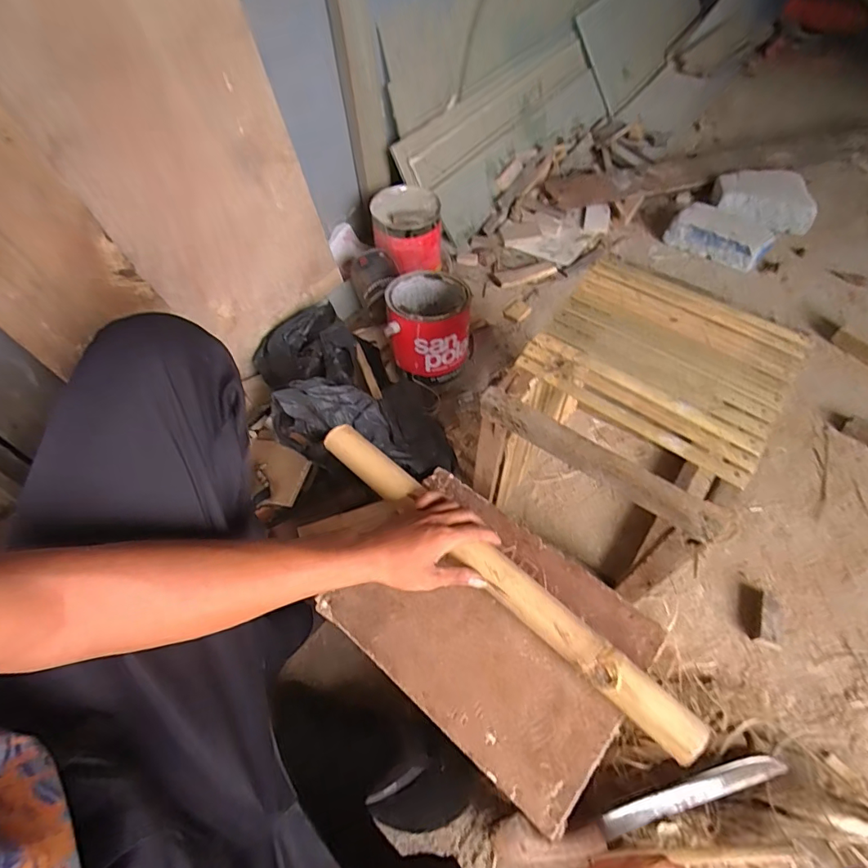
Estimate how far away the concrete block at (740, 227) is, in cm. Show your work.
Endpoints: (683, 252), (798, 173)
Physical size ~ 34.1 cm
Apparent size = sqrt((798 - 683)**2 + (252 - 173)**2) = 140 px
Focal length ~ 480 px
Depth = focal length * physical size / apparent size = 480 * 34.1 / 140 = 116.9 cm
